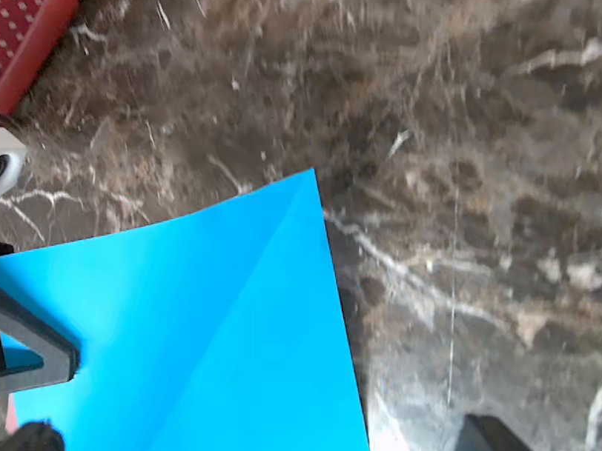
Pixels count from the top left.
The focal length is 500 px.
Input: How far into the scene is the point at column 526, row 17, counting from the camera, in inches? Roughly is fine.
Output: About 10 in.
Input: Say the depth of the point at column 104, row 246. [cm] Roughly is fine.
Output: About 22 cm.
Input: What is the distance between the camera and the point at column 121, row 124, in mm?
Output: About 436 mm.
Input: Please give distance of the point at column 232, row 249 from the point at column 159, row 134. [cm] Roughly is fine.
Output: About 22 cm.
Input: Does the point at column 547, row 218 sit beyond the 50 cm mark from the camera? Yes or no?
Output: No.
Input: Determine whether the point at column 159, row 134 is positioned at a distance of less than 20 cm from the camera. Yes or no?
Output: No.
